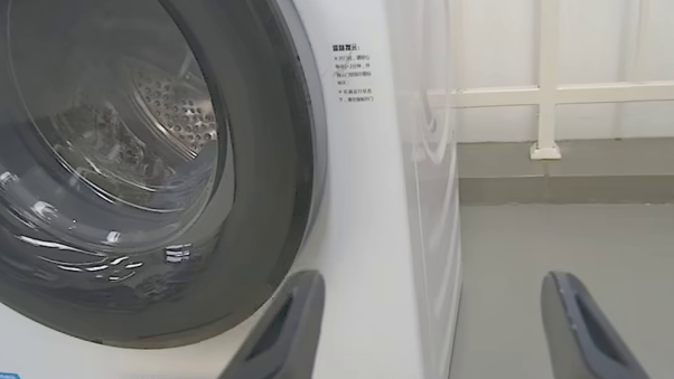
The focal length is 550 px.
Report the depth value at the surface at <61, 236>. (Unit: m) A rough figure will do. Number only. 0.59
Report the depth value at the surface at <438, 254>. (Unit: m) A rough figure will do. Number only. 0.64
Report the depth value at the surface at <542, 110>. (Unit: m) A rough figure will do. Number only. 1.19
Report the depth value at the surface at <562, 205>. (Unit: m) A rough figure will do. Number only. 1.21
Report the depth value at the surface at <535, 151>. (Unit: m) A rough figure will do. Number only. 1.23
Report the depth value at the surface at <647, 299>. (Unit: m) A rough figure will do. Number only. 0.84
